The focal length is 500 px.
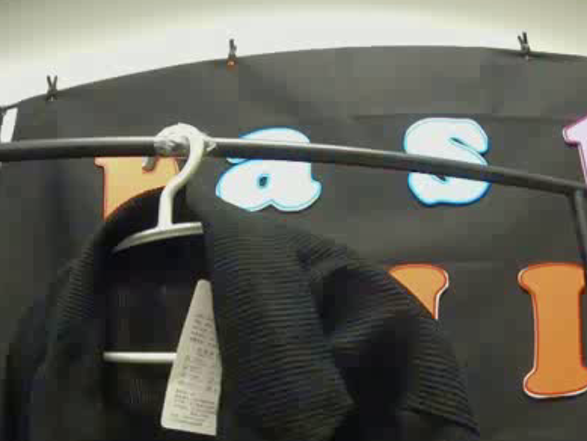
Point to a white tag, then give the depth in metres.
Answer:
(193,358), 0.297 metres

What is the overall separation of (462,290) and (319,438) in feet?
2.799

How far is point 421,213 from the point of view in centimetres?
107.5

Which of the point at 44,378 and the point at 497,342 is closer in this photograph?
the point at 44,378

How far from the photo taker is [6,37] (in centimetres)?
159.9

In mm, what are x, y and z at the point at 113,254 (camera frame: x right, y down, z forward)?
(-146, 27, 375)

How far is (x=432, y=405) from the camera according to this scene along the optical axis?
21.0cm

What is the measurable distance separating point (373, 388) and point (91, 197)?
1169mm

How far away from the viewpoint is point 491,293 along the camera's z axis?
97.2cm

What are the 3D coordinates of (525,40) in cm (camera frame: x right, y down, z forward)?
(67.3, -65.7, 125.5)

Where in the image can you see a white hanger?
[169, 233]

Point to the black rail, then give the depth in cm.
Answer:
(340, 156), 42.8 cm

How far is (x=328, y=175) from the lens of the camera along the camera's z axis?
116.1 cm

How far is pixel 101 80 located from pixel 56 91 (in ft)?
0.548

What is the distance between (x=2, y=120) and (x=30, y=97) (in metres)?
0.137

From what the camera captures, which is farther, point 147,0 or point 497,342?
point 147,0

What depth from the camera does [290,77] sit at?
1307 mm

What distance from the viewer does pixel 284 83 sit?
1.300 meters

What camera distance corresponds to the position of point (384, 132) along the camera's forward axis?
117.7cm

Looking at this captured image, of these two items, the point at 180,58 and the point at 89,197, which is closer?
the point at 89,197
